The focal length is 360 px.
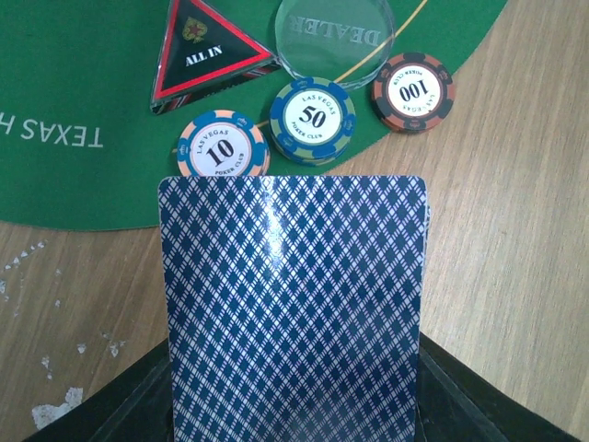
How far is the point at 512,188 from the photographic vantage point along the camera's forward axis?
6.98 inches

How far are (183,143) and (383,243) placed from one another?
0.390 feet

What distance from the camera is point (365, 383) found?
78 millimetres

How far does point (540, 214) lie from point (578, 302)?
45mm

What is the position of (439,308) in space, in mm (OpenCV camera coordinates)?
(70, 40, 173)

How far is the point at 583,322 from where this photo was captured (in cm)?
17.1

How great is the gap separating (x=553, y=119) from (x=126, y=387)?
216mm

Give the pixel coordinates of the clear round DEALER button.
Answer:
(333, 37)

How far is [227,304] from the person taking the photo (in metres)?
0.076

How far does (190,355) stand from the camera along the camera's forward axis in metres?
0.077

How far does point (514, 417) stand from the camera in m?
0.054

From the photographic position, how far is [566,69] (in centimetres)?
18.4

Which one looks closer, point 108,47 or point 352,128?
point 352,128

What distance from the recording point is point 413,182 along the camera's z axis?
7.3 cm

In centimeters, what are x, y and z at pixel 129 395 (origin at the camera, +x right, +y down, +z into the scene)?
(-2.8, 2.9, 6.1)

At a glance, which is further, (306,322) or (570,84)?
(570,84)

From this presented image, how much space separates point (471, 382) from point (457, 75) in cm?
16.8

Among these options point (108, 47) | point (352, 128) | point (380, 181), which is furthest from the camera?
point (108, 47)
